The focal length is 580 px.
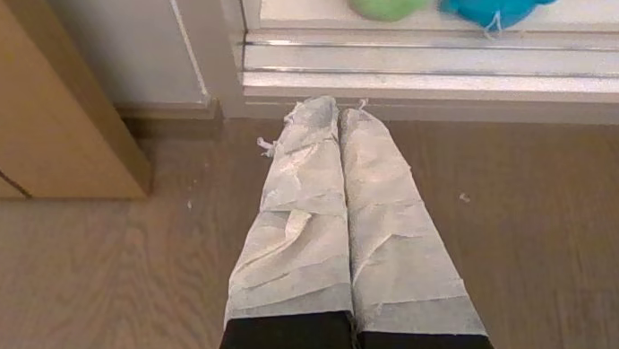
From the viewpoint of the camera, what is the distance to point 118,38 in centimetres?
61.4

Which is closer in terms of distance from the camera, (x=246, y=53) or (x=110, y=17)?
(x=110, y=17)

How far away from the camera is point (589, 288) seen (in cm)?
73.4

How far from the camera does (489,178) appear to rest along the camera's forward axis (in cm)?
79.2

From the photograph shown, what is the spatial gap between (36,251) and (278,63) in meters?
0.41

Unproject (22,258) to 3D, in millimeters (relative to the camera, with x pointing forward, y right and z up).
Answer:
(749, -380, -111)

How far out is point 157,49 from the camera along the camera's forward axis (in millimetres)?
641

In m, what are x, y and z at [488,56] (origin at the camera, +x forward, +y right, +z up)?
(0.780, 0.238, 0.158)

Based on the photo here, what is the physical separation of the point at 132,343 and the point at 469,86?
1.770 feet

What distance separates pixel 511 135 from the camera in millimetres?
815

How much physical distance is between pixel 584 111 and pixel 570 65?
0.07 m

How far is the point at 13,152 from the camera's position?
607mm

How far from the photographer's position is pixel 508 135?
0.81m

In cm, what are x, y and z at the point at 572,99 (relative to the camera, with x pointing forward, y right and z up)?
(78.0, 34.7, 10.1)

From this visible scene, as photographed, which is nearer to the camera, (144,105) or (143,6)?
(143,6)

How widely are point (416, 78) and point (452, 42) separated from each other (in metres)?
0.08

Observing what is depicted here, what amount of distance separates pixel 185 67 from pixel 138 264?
0.864 feet

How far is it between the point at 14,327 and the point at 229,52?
439mm

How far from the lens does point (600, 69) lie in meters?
0.78

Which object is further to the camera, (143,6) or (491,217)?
(491,217)

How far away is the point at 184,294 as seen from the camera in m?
0.73
